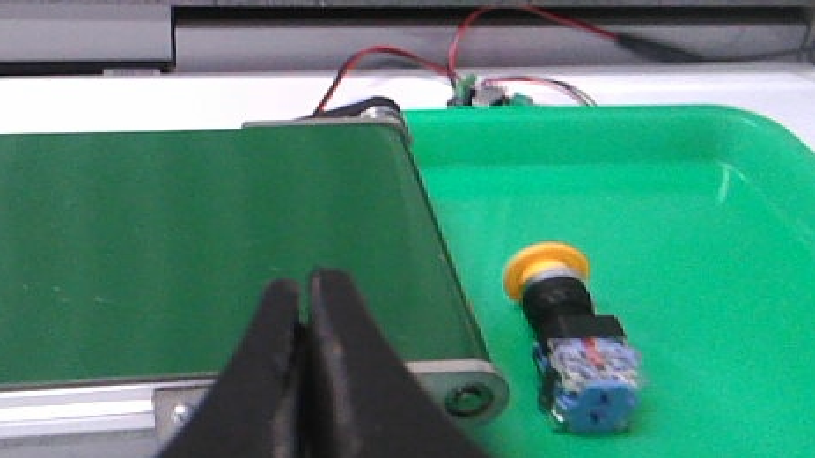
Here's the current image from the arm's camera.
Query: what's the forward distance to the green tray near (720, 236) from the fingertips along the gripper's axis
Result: 26.4cm in the pointing direction.
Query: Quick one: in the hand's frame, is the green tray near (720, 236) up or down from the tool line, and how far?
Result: It's 13.2cm down in the gripper's frame.
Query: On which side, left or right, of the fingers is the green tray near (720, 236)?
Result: Right, as far as I can tell.
